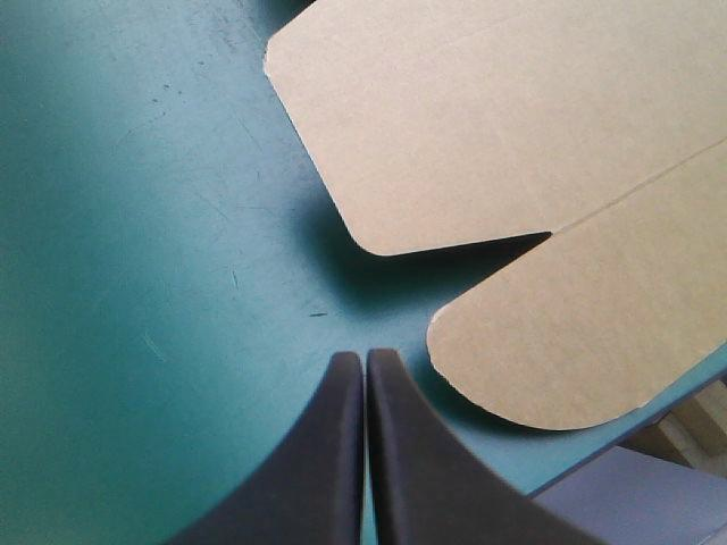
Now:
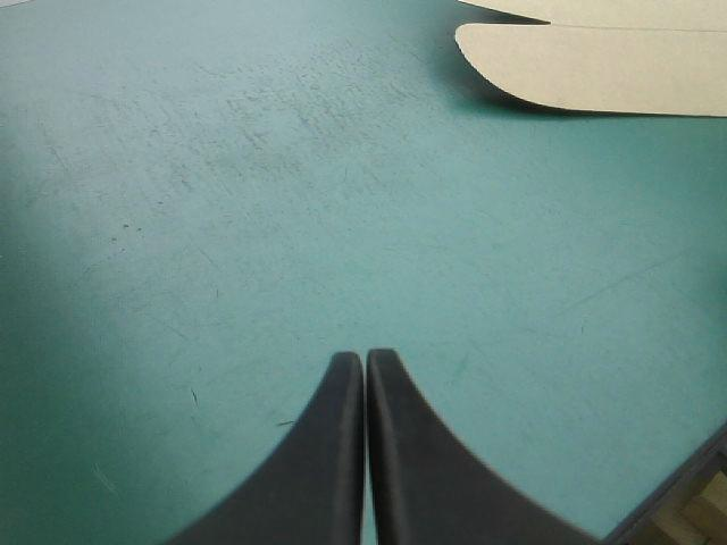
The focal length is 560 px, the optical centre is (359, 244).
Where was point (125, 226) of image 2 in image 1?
[166, 86]
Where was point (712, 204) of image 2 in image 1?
out of view
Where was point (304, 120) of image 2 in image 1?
out of view
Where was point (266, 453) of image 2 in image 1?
[299, 340]
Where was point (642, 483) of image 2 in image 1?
[638, 409]
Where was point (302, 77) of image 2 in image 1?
out of view
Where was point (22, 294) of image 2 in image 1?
[65, 151]
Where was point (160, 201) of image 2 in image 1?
[202, 61]
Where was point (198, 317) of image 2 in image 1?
[239, 198]
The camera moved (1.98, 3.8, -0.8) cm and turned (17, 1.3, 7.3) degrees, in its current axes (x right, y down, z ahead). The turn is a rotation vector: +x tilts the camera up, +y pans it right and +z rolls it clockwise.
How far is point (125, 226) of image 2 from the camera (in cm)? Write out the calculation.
Match in image 1: (166, 86)
Lens distortion: small
Corrected for the turn = (166, 86) rotated by (-17, -1.3, -7.3) degrees = (150, 281)
Parallax in y = 281 - 226 = 55 px
Pixels from centre = 281 - 244 = 37 px
Depth = (focal length · move down - pixels from centre · move ahead) / parallax = (560 · 3.8 - 37 · (-0.8)) / 55 = (2128 - (-29.6)) / 55 = 2157.6 / 55 = 39.2 cm
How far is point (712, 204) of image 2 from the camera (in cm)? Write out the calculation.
Match in image 1: out of view, so can't triangulate
Depth ≈ 42.6 cm
